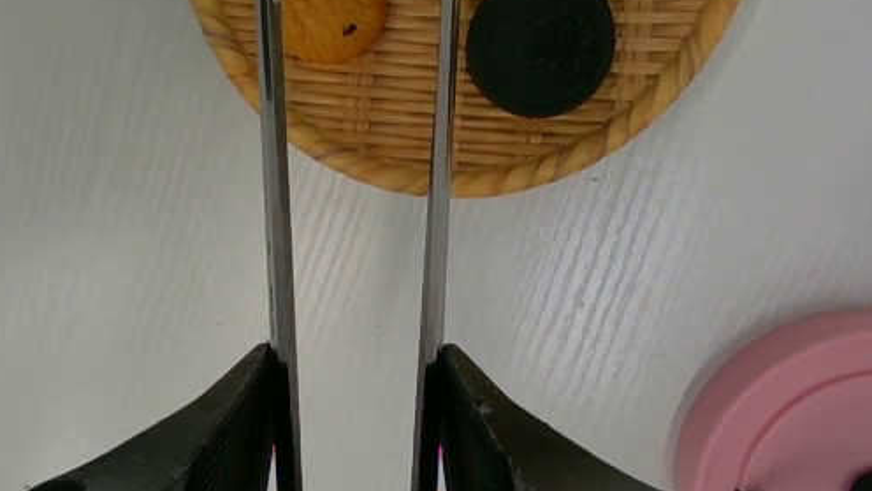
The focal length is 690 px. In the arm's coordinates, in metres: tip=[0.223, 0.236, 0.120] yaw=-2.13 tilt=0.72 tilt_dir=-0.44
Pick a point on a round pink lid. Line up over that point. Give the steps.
Round pink lid: pixel (818, 412)
Going straight down, the gripper lands at: (387, 271)
Error right in the image ≈ 0.150 m
Error up in the image ≈ -0.043 m
Image right, in the arm's axes = (cos(yaw), sin(yaw)) = (cos(-2.13), sin(-2.13)) = (-0.531, -0.848)
Image up, in the arm's axes = (-sin(yaw), cos(yaw)) = (0.848, -0.531)
Move = error right × image right + error up × image up = 0.150 × (-0.531, -0.848) + (-0.043) × (0.848, -0.531) = (-0.116, -0.104) m
Target = tip + move = (0.223, 0.236) + (-0.116, -0.104) = (0.107, 0.132) m
Distance to move = √((-0.116)² + (-0.104)²) = 0.156 m
Lined up already (within 0.02 m)? 0.156 ≥ 0.02, so no
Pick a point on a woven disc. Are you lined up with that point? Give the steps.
Woven disc: pixel (361, 115)
Going straight down, the gripper lands at: (387, 271)
Error right in the image ≈ -0.008 m
Error up in the image ≈ 0.055 m
Image right, in the arm's axes = (cos(yaw), sin(yaw)) = (cos(-2.13), sin(-2.13)) = (-0.531, -0.848)
Image up, in the arm's axes = (-sin(yaw), cos(yaw)) = (0.848, -0.531)
Move = error right × image right + error up × image up = -0.008 × (-0.531, -0.848) + 0.055 × (0.848, -0.531) = (0.051, -0.022) m
Target = tip + move = (0.223, 0.236) + (0.051, -0.022) = (0.274, 0.214) m
Distance to move = √(0.051² + (-0.022)²) = 0.056 m
Lined up (within 0.02 m)? 0.056 ≥ 0.02, so no
